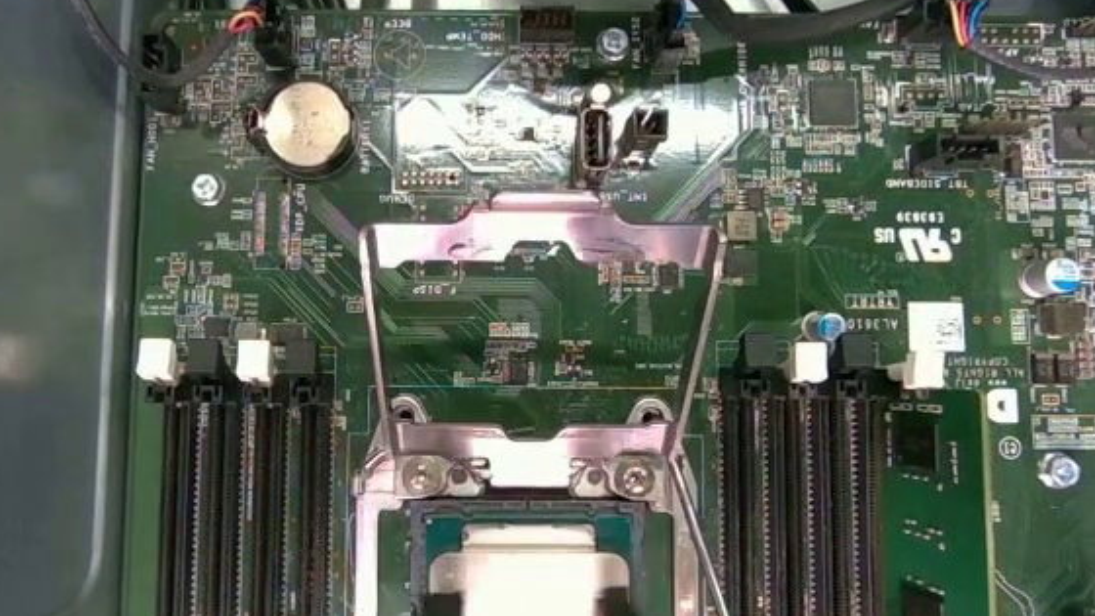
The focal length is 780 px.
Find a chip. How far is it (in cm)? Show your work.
Location: (833, 94)
Endpoints: (808, 102), (857, 102)
Apparent span = 857 - 808 = 49 px
Actual span ≈ 1.2 cm
Depth = focal length × actual span / apparent span = 780 × 1.2 / 49 = 19.1 cm
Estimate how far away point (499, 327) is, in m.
0.177
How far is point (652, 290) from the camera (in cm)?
17.8
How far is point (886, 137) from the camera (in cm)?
18.2
